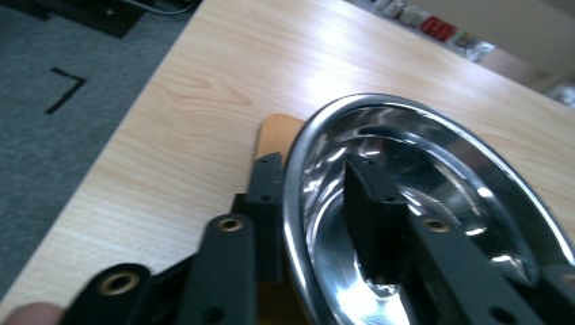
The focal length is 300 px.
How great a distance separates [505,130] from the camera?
0.905 feet

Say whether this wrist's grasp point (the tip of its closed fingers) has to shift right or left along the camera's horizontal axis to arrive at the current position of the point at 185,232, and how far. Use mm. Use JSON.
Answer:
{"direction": "left", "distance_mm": 53}

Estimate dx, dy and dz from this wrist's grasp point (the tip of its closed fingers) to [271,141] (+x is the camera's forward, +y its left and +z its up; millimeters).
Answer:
(50, 18, 19)

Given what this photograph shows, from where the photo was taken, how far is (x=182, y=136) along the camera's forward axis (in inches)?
5.89

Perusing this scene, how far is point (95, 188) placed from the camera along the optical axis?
4.78 inches

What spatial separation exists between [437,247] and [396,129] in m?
0.10

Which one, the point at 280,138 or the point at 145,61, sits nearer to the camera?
the point at 280,138

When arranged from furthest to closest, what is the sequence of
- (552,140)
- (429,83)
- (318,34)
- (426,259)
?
(552,140) → (429,83) → (318,34) → (426,259)

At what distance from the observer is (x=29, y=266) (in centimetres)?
10.0

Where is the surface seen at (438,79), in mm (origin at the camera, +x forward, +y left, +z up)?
(287, -148, 82)

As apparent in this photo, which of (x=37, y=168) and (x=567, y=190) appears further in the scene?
(x=37, y=168)

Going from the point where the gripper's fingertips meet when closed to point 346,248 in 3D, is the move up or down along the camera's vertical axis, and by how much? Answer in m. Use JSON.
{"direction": "down", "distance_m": 0.030}

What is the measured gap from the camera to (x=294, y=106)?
19.2 cm

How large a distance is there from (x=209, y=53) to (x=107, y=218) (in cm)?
12.2

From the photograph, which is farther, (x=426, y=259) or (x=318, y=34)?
(x=318, y=34)

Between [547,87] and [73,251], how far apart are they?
2.12 m

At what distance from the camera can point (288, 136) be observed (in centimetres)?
17.0

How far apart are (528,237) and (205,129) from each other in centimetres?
15.7

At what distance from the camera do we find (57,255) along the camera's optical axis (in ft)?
0.34

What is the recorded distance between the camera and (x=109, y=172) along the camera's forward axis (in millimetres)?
127

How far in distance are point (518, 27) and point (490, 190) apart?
1.82 metres

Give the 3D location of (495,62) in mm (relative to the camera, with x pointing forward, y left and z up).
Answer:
(1850, -1319, 634)

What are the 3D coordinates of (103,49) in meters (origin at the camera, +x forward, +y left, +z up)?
(1.026, 0.646, 0.399)

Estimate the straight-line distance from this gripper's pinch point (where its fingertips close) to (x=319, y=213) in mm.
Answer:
26

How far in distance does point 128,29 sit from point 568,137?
1291 mm

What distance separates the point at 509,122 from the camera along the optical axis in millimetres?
288

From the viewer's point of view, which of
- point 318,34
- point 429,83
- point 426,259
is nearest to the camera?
point 426,259
